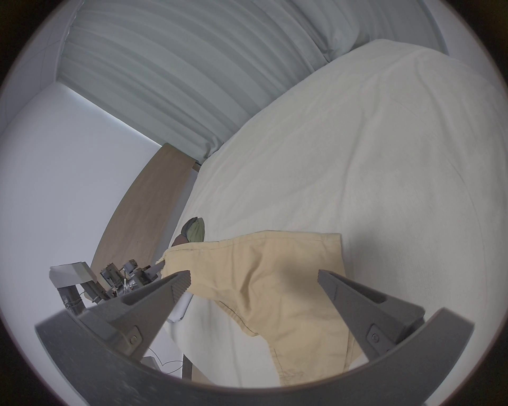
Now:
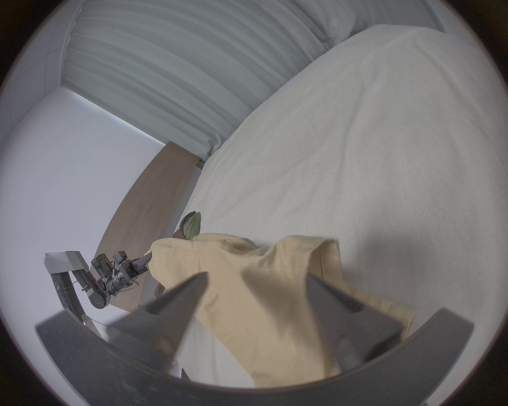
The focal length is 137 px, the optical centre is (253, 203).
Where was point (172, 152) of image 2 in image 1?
[168, 154]
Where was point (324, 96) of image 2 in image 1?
[327, 119]
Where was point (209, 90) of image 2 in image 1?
[209, 94]
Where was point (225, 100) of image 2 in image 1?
[224, 105]
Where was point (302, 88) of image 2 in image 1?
[304, 103]
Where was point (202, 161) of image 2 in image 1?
[199, 163]
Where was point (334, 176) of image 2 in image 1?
[336, 203]
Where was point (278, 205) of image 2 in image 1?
[288, 222]
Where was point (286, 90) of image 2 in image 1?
[287, 101]
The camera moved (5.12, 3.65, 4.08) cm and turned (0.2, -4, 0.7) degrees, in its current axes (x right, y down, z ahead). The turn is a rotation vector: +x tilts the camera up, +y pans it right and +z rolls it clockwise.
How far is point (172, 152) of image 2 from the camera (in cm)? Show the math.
In image 1: (168, 154)
Lens distortion: too large to triangulate
Depth by eye ≈ 121.4 cm
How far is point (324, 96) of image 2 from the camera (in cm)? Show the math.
In image 1: (327, 119)
Lens distortion: too large to triangulate
Depth by eye ≈ 29.0 cm
